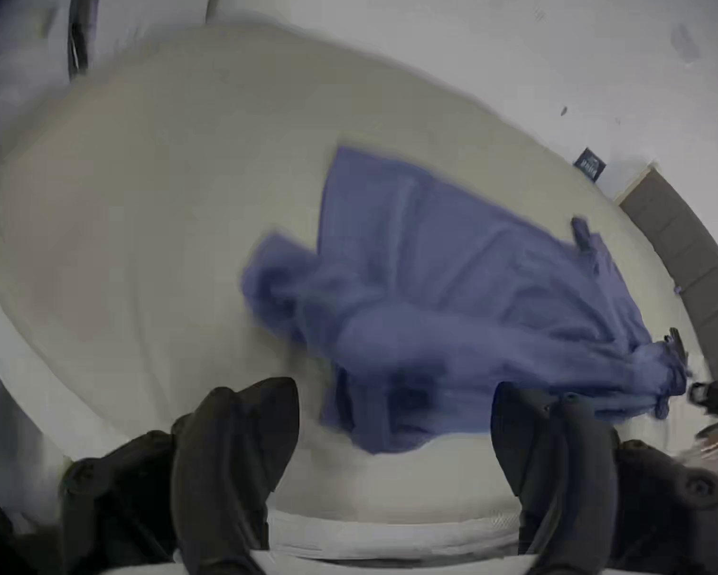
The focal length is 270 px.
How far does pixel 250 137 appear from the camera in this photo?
10.18 inches

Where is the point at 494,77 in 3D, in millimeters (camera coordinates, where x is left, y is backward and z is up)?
(-504, -739, 822)

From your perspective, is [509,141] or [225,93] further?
[509,141]

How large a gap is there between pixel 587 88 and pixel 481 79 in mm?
491

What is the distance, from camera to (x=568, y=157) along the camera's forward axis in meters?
0.897

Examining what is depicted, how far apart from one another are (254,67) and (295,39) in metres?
0.394

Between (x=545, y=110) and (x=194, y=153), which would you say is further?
(x=545, y=110)

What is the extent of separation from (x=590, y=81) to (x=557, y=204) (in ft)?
2.769

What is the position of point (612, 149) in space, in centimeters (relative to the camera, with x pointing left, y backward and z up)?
(-119.7, -76.9, 65.1)

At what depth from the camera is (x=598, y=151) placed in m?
0.811

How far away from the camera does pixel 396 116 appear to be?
397 mm

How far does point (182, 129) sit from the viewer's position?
0.776ft

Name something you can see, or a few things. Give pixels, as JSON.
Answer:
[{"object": "shirt", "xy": [458, 293]}]

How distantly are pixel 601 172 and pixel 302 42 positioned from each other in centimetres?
144.1

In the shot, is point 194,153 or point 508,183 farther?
point 508,183

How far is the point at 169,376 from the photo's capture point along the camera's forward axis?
0.140 metres

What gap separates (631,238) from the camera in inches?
24.64

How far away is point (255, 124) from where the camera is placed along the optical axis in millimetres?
272
